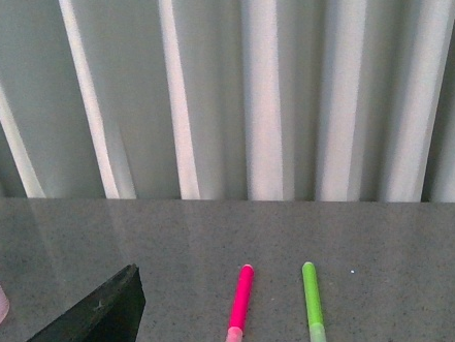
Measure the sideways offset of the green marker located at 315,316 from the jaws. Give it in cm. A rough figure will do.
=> 4 centimeters right.
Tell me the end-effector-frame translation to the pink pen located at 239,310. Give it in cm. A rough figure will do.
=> 4 centimeters left, 26 centimeters down and 24 centimeters forward.
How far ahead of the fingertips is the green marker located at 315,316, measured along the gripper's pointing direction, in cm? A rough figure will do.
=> 23 centimeters.
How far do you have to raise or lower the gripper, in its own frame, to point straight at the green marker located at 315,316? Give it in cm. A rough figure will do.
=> 26 centimeters down.
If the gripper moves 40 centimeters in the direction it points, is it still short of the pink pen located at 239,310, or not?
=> No.
